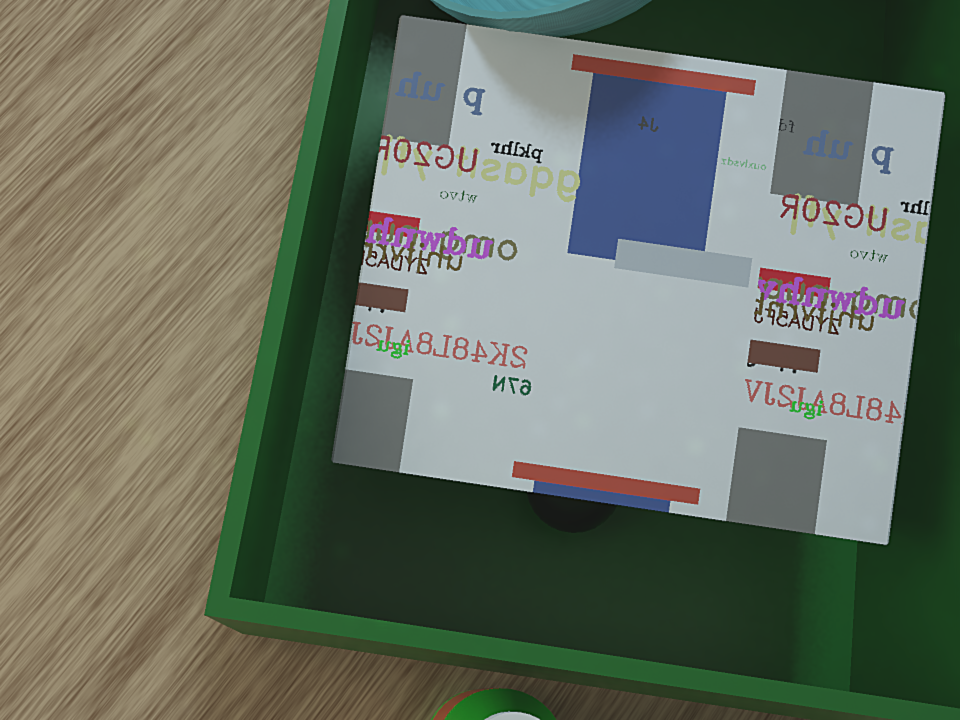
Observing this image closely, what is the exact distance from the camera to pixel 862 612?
0.498m

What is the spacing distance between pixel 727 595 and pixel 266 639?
0.636 feet

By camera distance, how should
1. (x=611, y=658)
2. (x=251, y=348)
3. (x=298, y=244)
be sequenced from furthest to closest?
(x=251, y=348) > (x=298, y=244) > (x=611, y=658)

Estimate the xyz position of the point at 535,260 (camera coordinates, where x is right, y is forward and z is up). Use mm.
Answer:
(20, 421, 35)

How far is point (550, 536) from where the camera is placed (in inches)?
19.86

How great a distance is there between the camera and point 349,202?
0.537m

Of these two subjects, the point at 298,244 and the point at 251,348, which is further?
the point at 251,348

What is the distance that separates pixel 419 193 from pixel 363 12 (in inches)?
4.62

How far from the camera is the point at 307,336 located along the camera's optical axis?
0.485 metres

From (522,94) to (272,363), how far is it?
5.17 inches

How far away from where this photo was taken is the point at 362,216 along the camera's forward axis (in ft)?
1.758

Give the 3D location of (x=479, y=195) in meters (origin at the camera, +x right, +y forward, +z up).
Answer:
(0.000, 0.423, 0.059)

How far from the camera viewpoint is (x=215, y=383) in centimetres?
51.2

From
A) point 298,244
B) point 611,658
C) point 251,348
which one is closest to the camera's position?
point 611,658

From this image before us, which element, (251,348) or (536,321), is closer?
(536,321)

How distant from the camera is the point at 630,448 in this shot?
0.417 metres

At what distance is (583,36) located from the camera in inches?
22.49

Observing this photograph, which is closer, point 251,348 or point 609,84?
point 609,84

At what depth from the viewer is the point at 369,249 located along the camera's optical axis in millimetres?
422

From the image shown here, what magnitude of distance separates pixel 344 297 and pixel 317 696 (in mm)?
170

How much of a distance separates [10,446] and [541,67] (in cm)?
27.0

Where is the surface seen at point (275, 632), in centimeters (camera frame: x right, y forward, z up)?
(-7.3, 42.1, -9.7)

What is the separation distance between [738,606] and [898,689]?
74mm
